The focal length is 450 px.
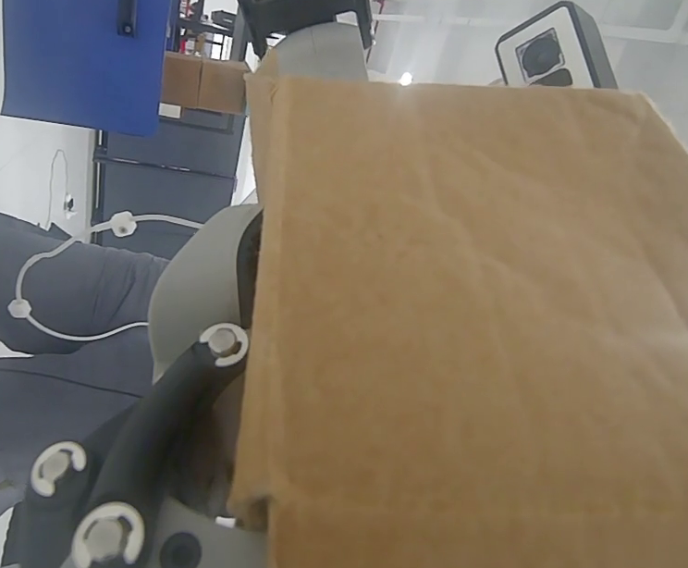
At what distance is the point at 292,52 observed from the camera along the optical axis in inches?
6.71

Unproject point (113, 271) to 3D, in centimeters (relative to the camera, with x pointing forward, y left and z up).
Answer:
(69.3, 38.2, 1.9)

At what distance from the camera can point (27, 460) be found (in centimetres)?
56.3

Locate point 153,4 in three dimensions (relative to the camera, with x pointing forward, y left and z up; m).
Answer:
(0.522, 0.248, 0.368)

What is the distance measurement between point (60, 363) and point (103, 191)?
449.8 cm

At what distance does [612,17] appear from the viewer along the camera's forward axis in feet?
16.940

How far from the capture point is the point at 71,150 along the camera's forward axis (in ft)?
11.434

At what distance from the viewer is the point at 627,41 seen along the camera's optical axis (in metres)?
5.238

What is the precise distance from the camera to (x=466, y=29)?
20.847ft

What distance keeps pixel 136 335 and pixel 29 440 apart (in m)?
0.197

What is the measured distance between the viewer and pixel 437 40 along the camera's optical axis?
6734 mm

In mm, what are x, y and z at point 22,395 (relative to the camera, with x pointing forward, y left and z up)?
(555, 436, -155)

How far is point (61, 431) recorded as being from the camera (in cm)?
56.6

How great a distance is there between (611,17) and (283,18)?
6619mm

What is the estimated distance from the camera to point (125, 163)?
14.140 feet
